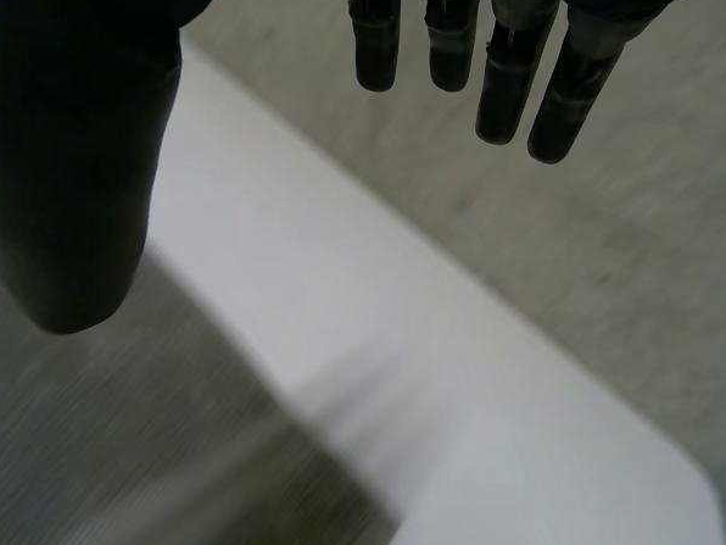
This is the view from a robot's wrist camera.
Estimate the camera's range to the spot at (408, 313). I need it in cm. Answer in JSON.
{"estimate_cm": 53.3}
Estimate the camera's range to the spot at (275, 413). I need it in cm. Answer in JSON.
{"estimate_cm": 37.4}
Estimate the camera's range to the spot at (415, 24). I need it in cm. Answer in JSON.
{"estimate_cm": 63.7}
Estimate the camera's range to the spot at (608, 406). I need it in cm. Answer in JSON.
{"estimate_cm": 58.0}
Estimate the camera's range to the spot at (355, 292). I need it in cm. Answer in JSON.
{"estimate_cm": 51.9}
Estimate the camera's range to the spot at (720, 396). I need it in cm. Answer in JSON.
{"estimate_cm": 55.7}
